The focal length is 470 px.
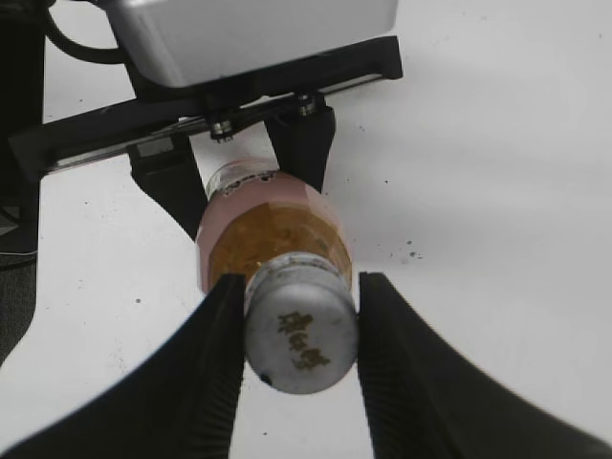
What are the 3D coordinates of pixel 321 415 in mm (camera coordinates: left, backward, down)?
(-10, -358, 155)

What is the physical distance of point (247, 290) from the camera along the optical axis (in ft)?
0.40

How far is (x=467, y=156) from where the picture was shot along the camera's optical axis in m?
0.34

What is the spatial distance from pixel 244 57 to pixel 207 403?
77 millimetres

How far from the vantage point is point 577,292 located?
37.3 centimetres

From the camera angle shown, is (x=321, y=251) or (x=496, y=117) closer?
(x=321, y=251)

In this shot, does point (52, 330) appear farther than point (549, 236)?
No

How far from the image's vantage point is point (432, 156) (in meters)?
0.34

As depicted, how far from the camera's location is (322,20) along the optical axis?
0.11 metres

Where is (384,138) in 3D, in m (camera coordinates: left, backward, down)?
(-0.054, -0.334, -0.052)

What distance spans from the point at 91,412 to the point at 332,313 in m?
0.06

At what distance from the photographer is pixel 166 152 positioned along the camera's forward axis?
18.7 centimetres

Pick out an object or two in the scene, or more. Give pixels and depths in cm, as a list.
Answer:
- cap (300, 335): 11.2 cm

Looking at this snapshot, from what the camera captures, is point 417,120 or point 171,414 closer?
point 171,414

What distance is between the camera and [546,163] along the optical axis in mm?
353

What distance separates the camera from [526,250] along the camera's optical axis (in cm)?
36.2

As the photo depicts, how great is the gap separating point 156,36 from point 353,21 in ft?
0.15

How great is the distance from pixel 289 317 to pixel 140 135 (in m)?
0.11
